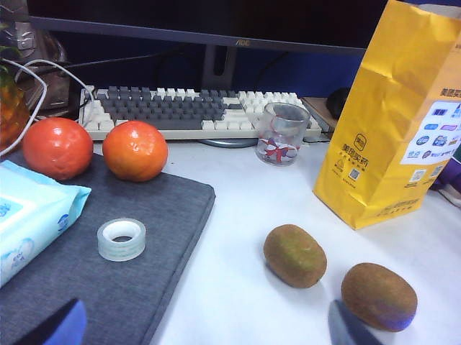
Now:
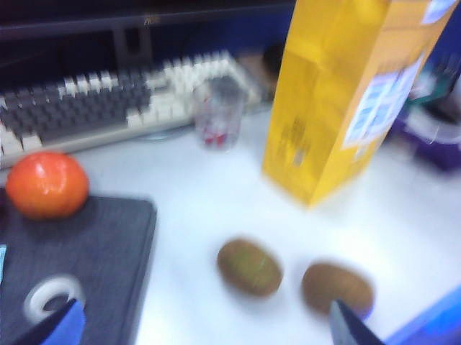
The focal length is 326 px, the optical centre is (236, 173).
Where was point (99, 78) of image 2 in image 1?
[185, 90]
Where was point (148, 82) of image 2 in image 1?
[224, 98]
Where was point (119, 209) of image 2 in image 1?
[185, 186]
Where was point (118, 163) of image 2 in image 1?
[187, 156]
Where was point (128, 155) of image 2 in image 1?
[197, 153]
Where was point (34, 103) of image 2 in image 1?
[130, 97]
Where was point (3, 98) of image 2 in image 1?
[106, 90]
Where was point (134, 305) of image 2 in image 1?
[186, 261]
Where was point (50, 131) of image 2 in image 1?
[139, 119]
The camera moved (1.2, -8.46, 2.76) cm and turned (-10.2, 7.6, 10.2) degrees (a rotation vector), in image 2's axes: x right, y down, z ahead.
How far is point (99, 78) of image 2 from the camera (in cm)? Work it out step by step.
In image 1: (185, 90)
Lens distortion: small
Without the rotation = (185, 90) rotated by (10.2, -7.6, -10.2) degrees = (114, 36)
Disparity in y = 36 − 78 = -42 px
Pixels from centre = 36 − 173 = -137 px
Depth = (focal length × move down − pixels from centre × move ahead) ÷ disparity = (326 × (-8.46) − (-137) × 2.76) ÷ (-42) = (-2757.96 − (-378.12)) ÷ (-42) = -2379.84 ÷ (-42) = 56.7 cm
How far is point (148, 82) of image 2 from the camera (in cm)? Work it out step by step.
In image 1: (224, 98)
Lens distortion: small
Without the rotation = (224, 98) rotated by (10.2, -7.6, -10.2) degrees = (159, 40)
Disparity in y = 40 − 82 = -42 px
Pixels from centre = 40 − 173 = -133 px
Depth = (focal length × move down − pixels from centre × move ahead) ÷ disparity = (326 × (-8.46) − (-133) × 2.76) ÷ (-42) = (-2757.96 − (-367.08)) ÷ (-42) = -2390.88 ÷ (-42) = 56.9 cm
